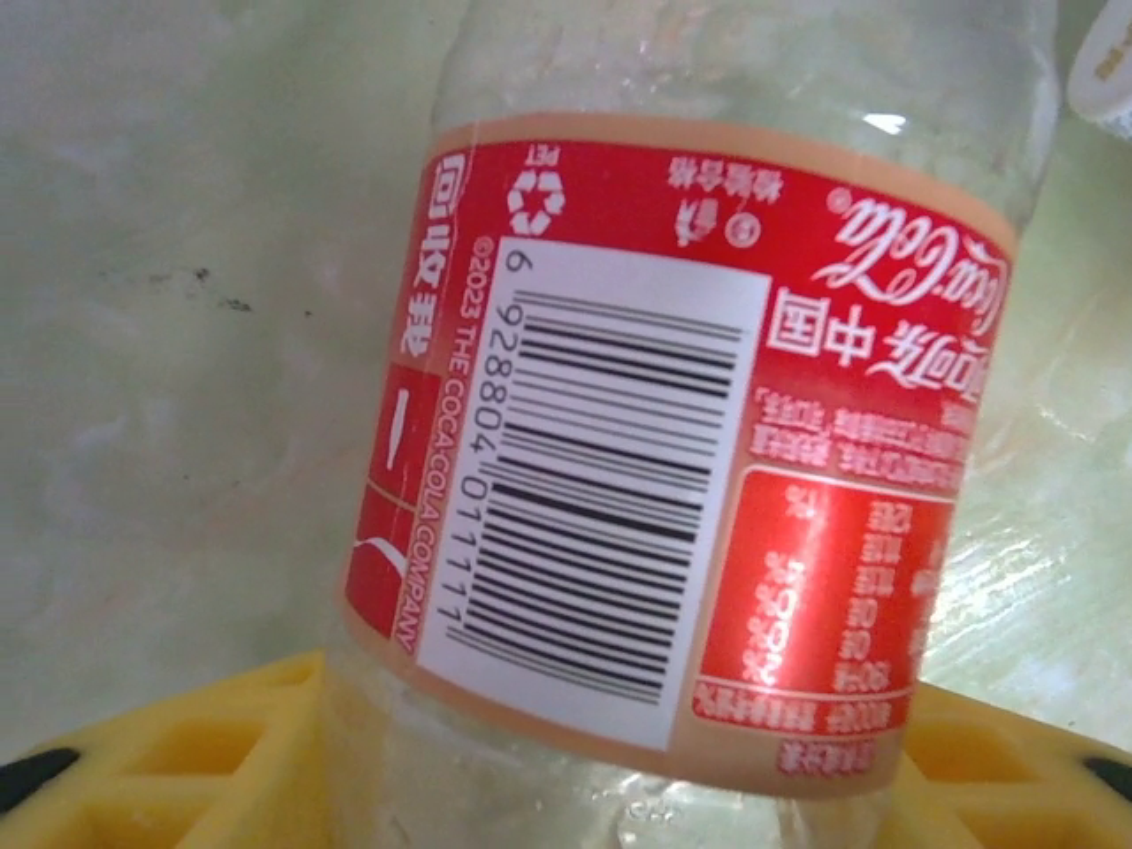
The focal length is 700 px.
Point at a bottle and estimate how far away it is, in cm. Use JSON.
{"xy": [717, 229], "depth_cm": 5.2}
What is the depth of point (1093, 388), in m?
0.113
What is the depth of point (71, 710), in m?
0.112
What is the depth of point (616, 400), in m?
0.054
